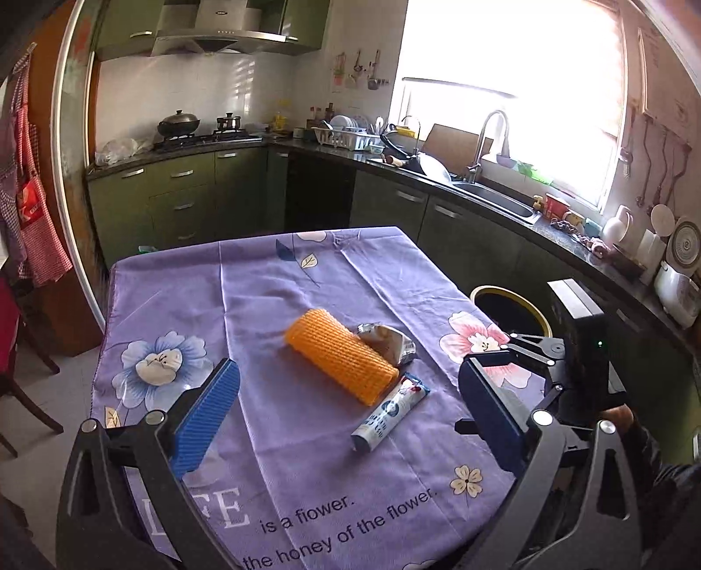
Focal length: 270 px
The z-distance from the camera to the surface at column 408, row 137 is 1461 mm.
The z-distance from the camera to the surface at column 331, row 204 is 1389 mm.
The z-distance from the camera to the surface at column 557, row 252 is 666 mm.
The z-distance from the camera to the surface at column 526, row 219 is 817 mm.
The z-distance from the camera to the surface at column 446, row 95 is 1269 mm.
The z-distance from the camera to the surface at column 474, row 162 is 1133 mm.
